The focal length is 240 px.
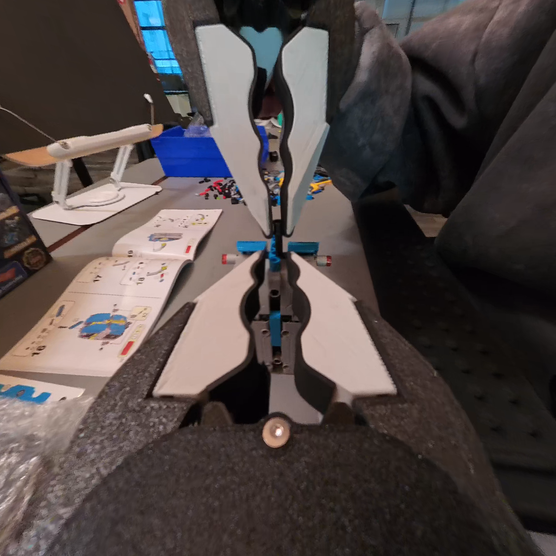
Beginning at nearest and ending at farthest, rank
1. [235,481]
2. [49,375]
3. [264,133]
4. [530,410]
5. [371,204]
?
[235,481] → [530,410] → [49,375] → [371,204] → [264,133]

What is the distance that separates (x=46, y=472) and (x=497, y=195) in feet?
1.263

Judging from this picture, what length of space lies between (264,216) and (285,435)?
0.365ft

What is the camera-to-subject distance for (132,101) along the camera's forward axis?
0.504 metres

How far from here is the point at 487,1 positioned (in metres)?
0.221

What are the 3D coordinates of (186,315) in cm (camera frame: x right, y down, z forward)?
(-3.3, 1.3, 8.8)

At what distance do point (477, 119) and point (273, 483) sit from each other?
1.174 ft

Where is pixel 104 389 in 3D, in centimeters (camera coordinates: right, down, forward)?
(-4.6, 2.9, 6.4)

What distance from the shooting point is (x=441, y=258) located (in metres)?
0.324

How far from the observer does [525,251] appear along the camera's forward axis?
0.635 ft

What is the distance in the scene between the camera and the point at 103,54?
463mm

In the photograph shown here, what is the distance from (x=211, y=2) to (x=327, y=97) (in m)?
0.066

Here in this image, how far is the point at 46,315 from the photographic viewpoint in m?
0.274

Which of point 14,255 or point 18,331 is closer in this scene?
point 18,331

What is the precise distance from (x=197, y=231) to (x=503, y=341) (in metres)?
0.425

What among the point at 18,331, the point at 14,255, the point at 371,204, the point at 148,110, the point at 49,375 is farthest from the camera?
the point at 148,110

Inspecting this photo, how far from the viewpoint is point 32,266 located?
34.0 centimetres

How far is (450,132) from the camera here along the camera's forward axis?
0.895 ft

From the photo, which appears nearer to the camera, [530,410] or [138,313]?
[530,410]

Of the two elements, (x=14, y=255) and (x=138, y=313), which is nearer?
(x=138, y=313)

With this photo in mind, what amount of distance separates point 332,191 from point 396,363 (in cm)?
57.7

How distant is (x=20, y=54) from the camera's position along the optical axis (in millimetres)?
354

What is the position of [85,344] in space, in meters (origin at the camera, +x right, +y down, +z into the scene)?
(-0.196, 0.067, 0.247)
